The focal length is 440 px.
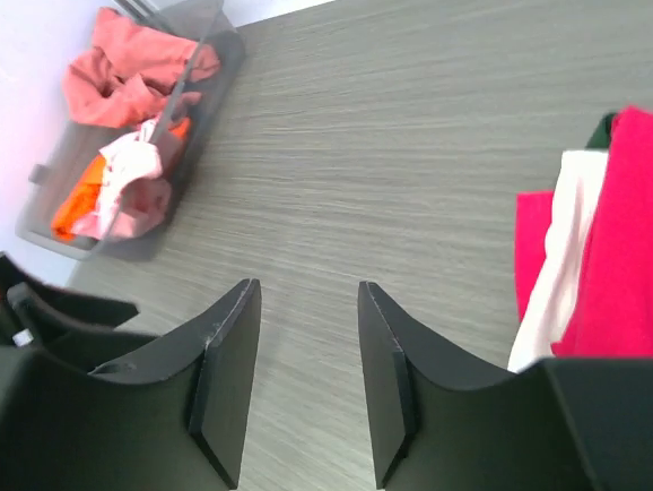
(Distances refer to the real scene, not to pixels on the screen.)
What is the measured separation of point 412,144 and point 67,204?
52.6cm

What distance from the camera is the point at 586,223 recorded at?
0.831 ft

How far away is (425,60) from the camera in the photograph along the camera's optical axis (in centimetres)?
46.1

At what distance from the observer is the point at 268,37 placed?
666 mm

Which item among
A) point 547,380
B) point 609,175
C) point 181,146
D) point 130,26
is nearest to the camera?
point 547,380

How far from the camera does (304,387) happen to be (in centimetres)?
38.7

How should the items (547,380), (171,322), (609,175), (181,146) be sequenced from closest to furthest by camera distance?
(547,380), (609,175), (171,322), (181,146)

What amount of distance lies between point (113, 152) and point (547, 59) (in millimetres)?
510

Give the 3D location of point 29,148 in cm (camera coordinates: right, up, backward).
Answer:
(-48.4, 15.7, -69.9)

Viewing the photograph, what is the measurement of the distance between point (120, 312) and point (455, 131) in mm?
345

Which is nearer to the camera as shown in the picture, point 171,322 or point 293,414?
point 293,414

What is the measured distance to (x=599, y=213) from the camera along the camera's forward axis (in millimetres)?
224

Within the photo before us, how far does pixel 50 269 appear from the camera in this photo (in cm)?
74.2

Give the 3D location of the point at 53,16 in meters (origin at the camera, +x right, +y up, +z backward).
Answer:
(-0.445, 0.373, -0.697)

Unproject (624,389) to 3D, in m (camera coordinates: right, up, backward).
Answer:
(0.023, -0.011, -0.034)

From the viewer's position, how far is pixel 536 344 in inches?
9.65

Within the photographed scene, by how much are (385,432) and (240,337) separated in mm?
43

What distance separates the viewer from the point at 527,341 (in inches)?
9.98

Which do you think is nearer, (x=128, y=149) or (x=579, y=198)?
(x=579, y=198)

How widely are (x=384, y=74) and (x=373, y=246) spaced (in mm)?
208

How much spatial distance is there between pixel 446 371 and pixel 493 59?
41.2cm

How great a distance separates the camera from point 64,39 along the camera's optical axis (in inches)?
28.13
